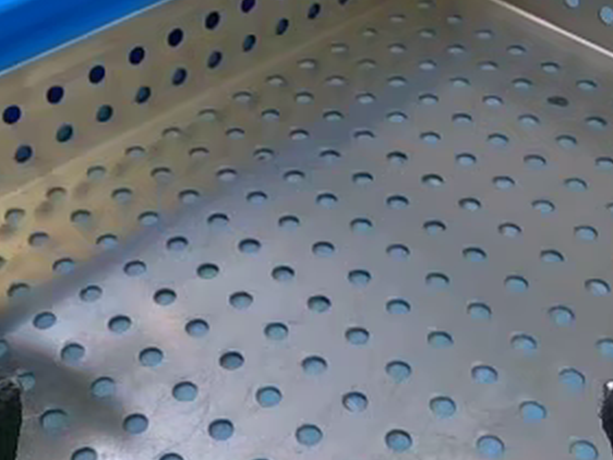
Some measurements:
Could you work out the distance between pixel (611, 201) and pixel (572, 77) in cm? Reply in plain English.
That's roughly 6.2 centimeters.
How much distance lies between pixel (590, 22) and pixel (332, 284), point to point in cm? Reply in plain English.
Straight line: 14.9 centimeters.
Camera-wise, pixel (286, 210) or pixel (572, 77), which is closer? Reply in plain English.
The closer one is pixel (286, 210).
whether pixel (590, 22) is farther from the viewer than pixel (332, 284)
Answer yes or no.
yes
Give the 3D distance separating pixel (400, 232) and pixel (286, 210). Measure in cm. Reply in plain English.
Looks like 3.5 centimeters.
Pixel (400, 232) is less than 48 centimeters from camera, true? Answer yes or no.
yes
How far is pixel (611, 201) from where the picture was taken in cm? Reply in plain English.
It's about 26.3 centimeters away.
